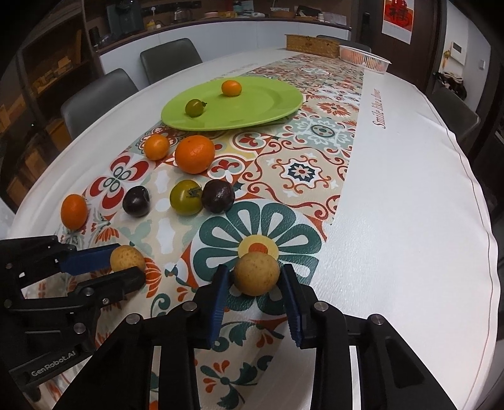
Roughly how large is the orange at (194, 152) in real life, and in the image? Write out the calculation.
Real size ≈ 3.8 cm
Opposite edges: (183, 171), (205, 136)
Size in pixels = √((205 - 183)² + (171 - 136)²) = 41 px
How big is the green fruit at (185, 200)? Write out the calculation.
Real size ≈ 2.9 cm
Opposite edges: (185, 179), (186, 215)
Size in pixels = √((186 - 185)² + (215 - 179)²) = 36 px
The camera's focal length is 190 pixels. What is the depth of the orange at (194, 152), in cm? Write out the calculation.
Distance from the camera = focal length × real size / size in pixels = 190 × 3.8 / 41 = 17.6 cm
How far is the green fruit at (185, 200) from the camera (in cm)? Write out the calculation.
Distance from the camera = focal length × real size / size in pixels = 190 × 2.9 / 36 = 15.3 cm
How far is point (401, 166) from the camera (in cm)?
19.0
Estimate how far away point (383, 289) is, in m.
0.116
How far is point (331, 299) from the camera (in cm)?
11.7
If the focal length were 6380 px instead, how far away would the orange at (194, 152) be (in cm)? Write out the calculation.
Distance from the camera = focal length × real size / size in pixels = 6380 × 3.8 / 41 = 591.3 cm
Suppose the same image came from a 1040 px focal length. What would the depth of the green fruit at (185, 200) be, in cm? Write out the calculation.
Distance from the camera = focal length × real size / size in pixels = 1040 × 2.9 / 36 = 83.8 cm
